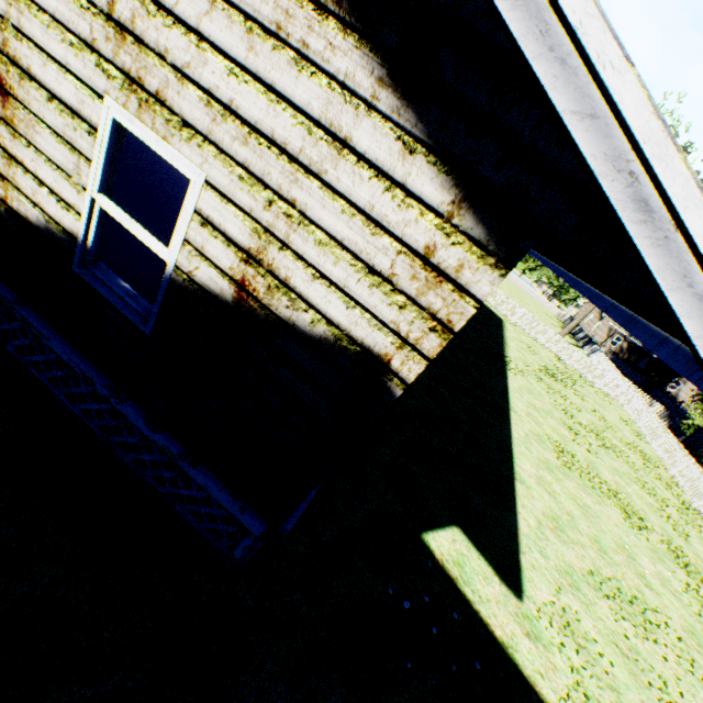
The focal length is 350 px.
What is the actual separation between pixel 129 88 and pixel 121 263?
3.44 meters

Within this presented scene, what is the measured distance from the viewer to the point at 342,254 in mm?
2373

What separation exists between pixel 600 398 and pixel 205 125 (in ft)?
90.7

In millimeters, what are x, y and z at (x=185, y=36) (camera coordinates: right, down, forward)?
(-1090, -2062, 2303)

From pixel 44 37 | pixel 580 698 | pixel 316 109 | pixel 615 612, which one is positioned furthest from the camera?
pixel 615 612

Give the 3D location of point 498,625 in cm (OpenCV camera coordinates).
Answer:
(230, 429, 551)

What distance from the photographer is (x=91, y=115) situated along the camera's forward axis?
9.09ft

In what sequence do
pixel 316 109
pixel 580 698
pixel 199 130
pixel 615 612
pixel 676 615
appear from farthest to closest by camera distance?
pixel 676 615 → pixel 615 612 → pixel 580 698 → pixel 199 130 → pixel 316 109

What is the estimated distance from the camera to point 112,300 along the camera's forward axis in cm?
332

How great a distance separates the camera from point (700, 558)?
1214cm

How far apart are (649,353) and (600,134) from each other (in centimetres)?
6356

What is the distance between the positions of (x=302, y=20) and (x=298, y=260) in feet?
4.44

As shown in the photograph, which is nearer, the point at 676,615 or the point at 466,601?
the point at 466,601

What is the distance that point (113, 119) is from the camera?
270 centimetres

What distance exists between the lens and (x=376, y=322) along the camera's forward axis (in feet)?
7.99

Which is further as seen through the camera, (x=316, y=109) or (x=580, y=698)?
(x=580, y=698)

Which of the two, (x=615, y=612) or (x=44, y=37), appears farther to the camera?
(x=615, y=612)

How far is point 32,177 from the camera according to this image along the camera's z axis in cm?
322

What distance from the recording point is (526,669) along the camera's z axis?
5207 mm

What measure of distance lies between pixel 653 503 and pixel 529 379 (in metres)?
6.48

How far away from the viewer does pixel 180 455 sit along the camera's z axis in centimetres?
356

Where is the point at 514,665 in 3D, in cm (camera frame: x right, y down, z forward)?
(239, 460, 515)

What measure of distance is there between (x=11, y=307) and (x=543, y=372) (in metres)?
21.6
